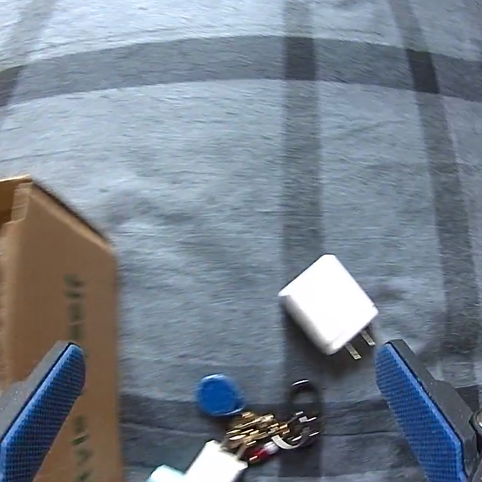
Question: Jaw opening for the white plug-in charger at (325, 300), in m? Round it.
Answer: 0.04 m.

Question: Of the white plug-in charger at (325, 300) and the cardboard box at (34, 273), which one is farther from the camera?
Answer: The white plug-in charger.

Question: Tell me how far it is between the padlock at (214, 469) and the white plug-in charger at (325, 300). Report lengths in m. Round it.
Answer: 0.13 m.

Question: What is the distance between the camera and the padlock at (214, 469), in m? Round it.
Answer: 0.19 m.

